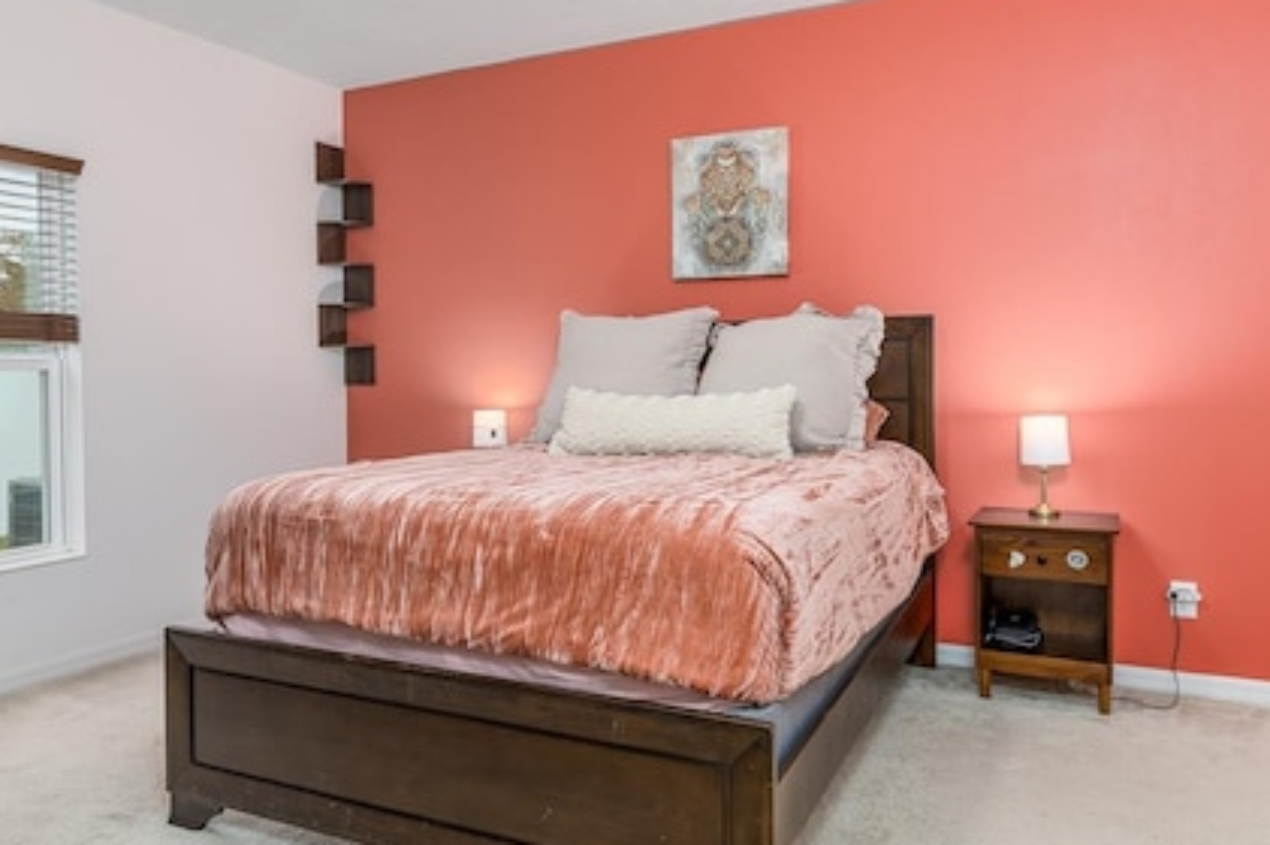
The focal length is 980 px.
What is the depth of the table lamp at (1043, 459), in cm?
316.4
